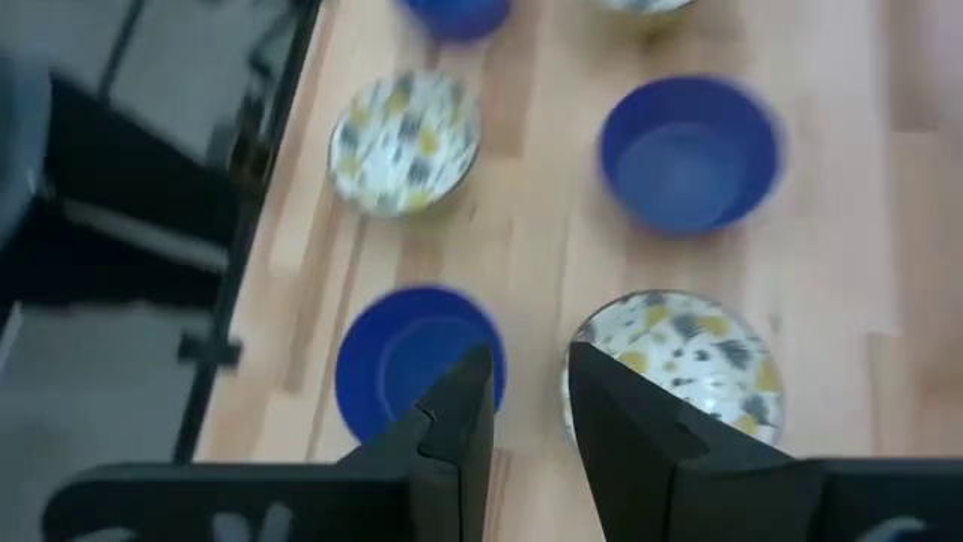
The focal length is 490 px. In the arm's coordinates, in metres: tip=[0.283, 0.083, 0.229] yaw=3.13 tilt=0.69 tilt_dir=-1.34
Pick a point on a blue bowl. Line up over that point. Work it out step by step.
Blue bowl: at (686, 142)
Where the gripper would land: (565, 406)
Offset right in the picture ≈ 0.099 m
Offset up in the picture ≈ 0.191 m
Picture right, in the arm's axes = (cos(yaw), sin(yaw)) = (cos(3.13), sin(3.13)) = (-1.000, 0.012)
Picture up, in the arm's axes = (-sin(yaw), cos(yaw)) = (-0.012, -1.000)
Move = offset right × picture right + offset up × picture up = 0.099 × (-1.000, 0.012) + 0.191 × (-0.012, -1.000) = (-0.101, -0.190) m
New position = tip + move = (0.283, 0.083) + (-0.101, -0.190) = (0.182, -0.107) m
Distance to move = √((-0.101)² + (-0.190)²) = 0.215 m
Lined up before moving (within 0.02 m)? 0.215 ≥ 0.02, so no
